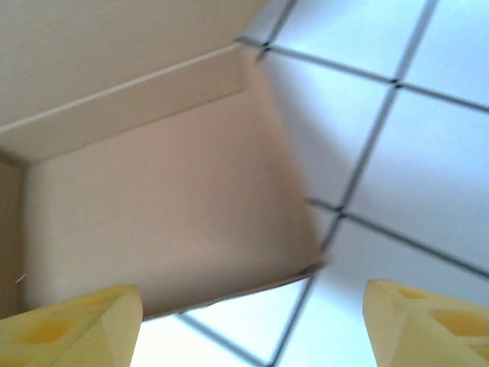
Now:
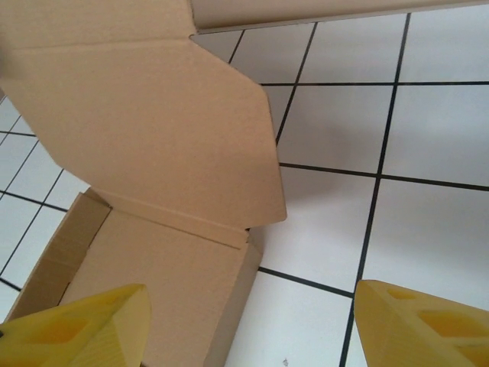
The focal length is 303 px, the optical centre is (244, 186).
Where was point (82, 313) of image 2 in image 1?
on the gripper
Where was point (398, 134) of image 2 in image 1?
out of view
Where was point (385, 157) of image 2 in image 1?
out of view
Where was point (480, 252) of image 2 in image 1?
out of view
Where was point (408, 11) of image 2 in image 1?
out of view
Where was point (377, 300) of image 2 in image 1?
on the gripper
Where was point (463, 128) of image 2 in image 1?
out of view
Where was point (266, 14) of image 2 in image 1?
out of view
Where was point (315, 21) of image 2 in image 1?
out of view
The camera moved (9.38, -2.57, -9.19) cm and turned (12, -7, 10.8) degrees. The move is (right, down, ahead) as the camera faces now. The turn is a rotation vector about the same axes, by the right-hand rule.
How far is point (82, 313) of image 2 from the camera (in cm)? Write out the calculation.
In image 1: it moves with the camera, so can't triangulate
Estimated depth ≈ 7.2 cm
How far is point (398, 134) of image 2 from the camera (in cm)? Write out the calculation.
In image 1: out of view, so can't triangulate
Estimated depth ≈ 26.2 cm
